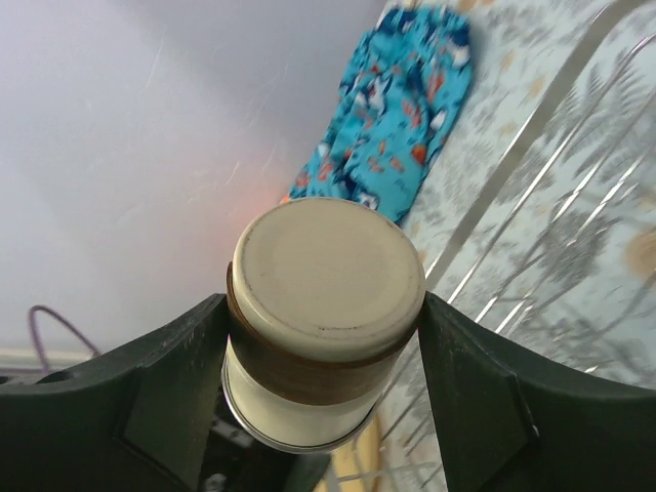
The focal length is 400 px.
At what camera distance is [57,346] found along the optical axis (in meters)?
0.947

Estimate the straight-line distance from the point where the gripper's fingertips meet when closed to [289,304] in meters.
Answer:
0.035

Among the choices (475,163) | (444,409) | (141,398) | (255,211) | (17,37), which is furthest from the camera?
(255,211)

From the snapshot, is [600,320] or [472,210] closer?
[600,320]

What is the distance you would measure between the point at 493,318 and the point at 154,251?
733mm

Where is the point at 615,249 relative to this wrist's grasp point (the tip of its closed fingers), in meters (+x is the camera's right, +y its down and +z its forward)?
(0.206, -0.020, 0.134)

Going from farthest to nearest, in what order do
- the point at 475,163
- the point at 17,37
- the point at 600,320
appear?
the point at 17,37 → the point at 475,163 → the point at 600,320

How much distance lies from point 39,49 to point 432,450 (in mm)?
788

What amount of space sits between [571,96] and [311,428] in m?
0.346

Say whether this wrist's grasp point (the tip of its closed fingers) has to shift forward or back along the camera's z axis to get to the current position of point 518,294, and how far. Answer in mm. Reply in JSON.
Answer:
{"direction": "forward", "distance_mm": 198}

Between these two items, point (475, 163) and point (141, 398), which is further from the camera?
point (475, 163)

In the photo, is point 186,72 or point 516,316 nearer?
point 516,316

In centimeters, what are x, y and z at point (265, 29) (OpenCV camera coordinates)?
(-10.7, -37.9, 68.5)

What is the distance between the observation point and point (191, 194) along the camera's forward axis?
818 millimetres

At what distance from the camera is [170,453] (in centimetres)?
9.1

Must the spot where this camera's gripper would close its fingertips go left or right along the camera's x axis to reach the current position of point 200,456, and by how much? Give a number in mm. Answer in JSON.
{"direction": "left", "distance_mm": 35}

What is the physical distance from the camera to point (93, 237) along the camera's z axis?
2.679 ft

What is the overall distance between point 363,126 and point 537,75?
27.9cm

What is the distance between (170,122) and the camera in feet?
2.400

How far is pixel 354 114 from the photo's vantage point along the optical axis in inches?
23.91

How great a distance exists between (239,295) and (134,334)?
3.263ft

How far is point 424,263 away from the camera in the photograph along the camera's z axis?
462mm

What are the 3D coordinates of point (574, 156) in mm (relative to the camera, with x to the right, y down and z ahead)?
(201, -77, 325)

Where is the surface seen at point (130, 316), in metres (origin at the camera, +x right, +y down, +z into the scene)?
(-0.469, 0.156, 0.950)

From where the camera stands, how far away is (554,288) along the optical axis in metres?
0.319

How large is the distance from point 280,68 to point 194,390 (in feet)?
2.369

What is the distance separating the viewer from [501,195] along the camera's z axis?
1.259ft
